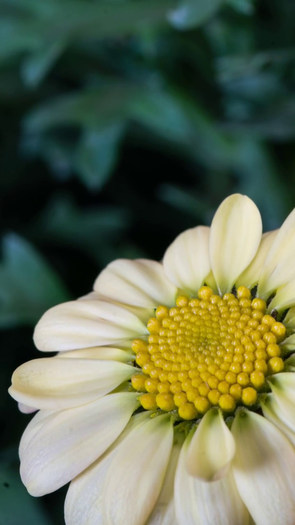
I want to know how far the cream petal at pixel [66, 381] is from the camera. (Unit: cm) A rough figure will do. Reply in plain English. The depth of the cream petal at pixel [66, 381] is 9 centimeters.
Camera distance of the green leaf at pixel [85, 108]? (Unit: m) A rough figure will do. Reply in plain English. The camera sees the green leaf at pixel [85, 108] at a depth of 0.17 meters.
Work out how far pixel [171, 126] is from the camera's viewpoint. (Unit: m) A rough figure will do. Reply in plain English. Measured from the camera, pixel [171, 126] is 0.17 meters away.
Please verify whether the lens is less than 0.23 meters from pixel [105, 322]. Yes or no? yes
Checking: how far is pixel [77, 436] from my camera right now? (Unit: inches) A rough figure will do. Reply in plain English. Looking through the camera, pixel [77, 436] is about 3 inches away.
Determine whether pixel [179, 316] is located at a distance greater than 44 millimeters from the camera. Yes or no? yes
